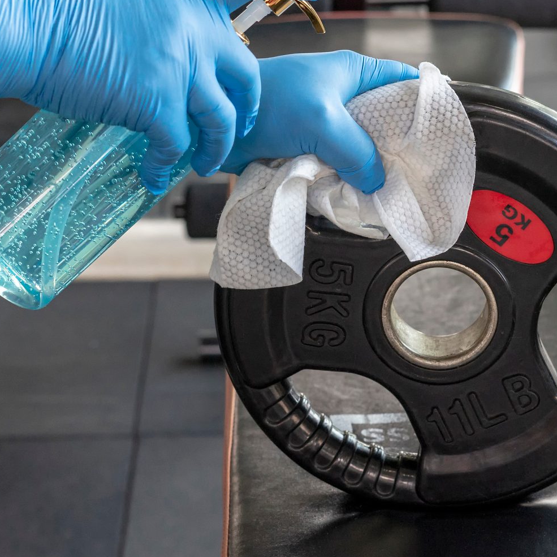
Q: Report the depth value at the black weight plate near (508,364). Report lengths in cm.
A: around 76.2 cm
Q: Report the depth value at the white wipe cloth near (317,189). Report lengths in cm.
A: around 72.9 cm
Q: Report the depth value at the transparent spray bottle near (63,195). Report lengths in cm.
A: around 77.2 cm
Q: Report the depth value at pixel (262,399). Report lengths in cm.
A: around 76.4 cm
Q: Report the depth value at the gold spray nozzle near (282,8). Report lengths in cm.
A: around 74.4 cm
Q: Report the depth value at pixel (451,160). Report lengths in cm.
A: around 70.4 cm
